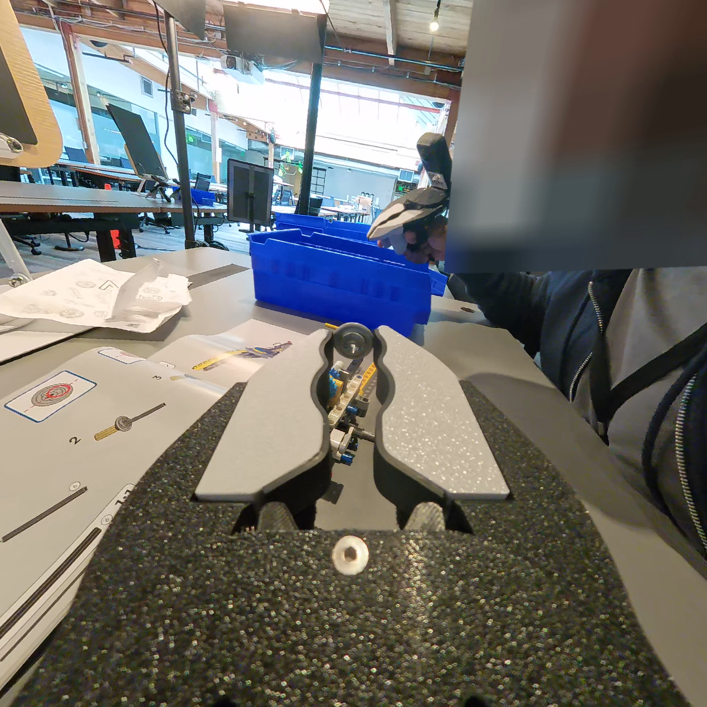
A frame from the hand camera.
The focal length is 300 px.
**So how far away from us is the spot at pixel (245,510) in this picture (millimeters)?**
Roughly 61 millimeters

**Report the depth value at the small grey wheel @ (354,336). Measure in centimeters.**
Roughly 13.4 centimeters

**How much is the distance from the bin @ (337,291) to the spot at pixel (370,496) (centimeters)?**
Roughly 31.7 centimeters

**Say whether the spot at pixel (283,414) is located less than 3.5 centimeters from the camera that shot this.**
No

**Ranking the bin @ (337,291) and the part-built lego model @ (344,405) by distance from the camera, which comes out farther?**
The bin

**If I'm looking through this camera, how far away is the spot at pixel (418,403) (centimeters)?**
Roughly 8.6 centimeters

